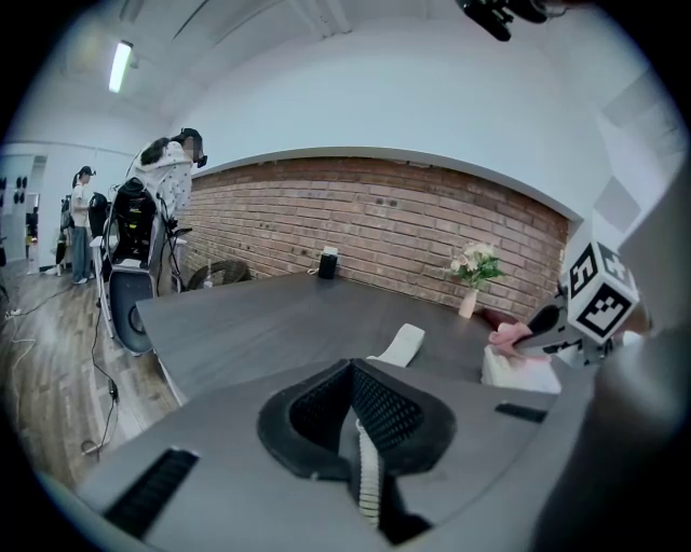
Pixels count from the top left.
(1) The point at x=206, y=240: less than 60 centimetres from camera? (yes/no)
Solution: No
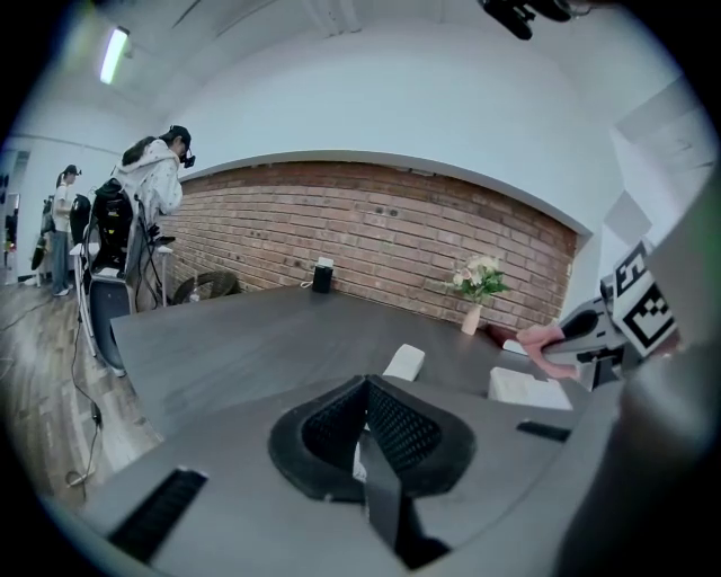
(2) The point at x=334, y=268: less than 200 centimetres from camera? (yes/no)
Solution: Yes
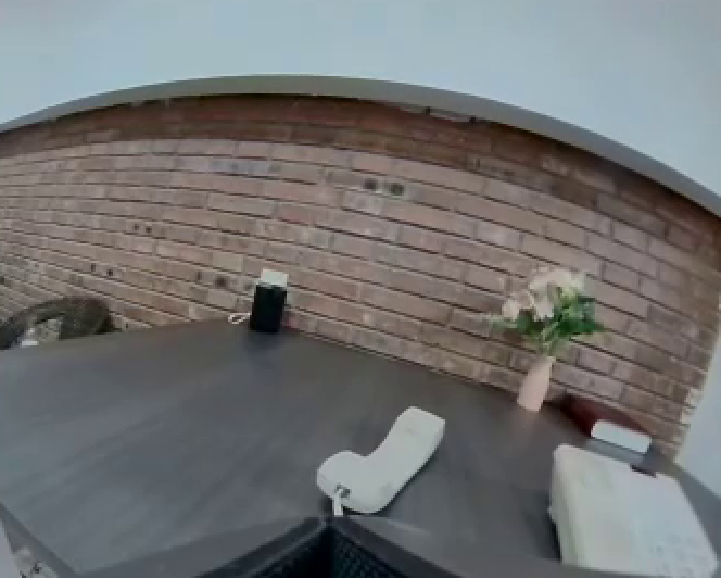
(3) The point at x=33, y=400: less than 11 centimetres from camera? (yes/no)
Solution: No
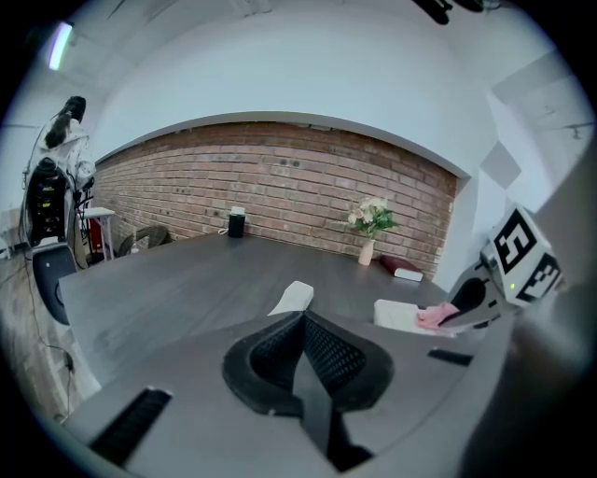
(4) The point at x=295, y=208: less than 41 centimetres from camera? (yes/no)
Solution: No
